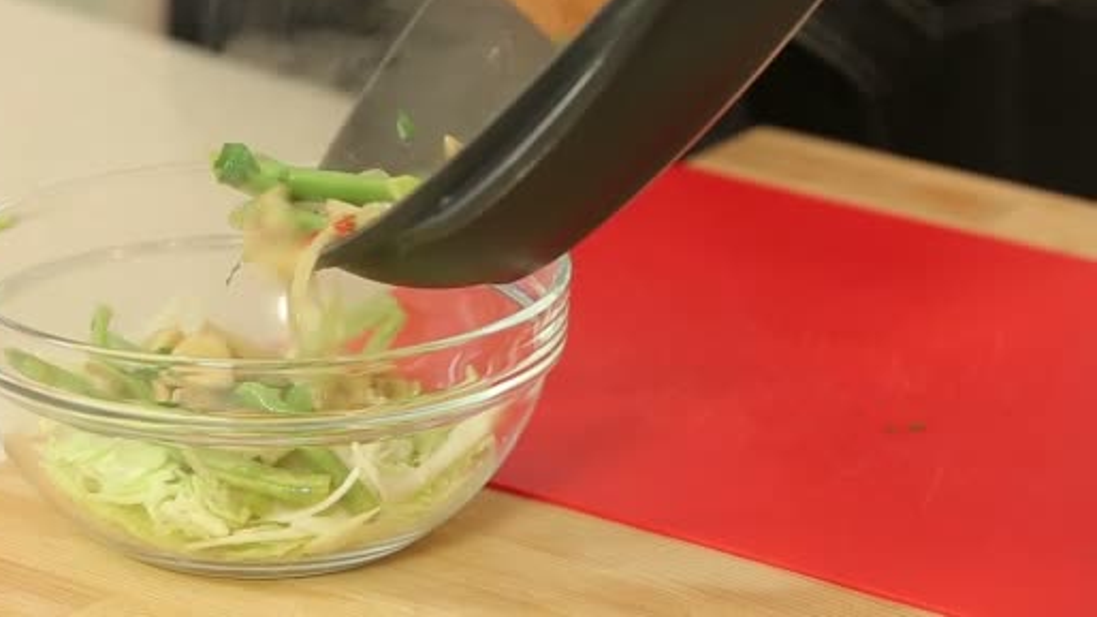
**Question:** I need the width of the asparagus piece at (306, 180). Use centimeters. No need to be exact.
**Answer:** 1

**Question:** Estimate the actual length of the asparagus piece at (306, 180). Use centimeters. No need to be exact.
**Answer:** 7

